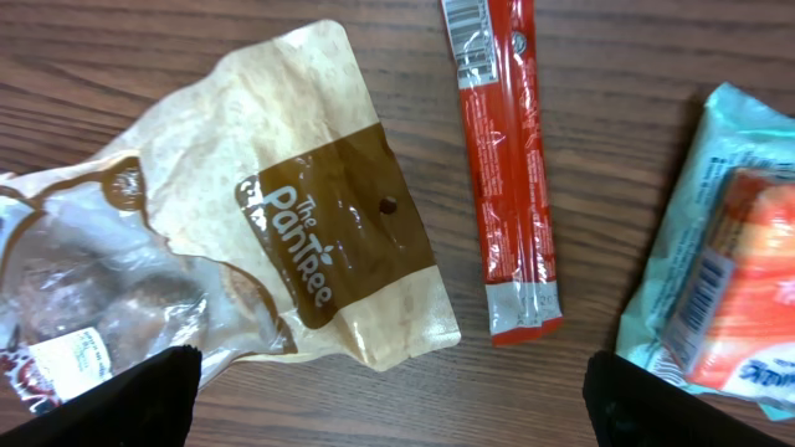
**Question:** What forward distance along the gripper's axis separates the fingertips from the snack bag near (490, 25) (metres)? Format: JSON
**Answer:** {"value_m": 0.089}

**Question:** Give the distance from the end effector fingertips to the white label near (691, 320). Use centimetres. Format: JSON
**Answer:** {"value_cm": 11.5}

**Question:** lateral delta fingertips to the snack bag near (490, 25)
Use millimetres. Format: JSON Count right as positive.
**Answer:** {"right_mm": 34}

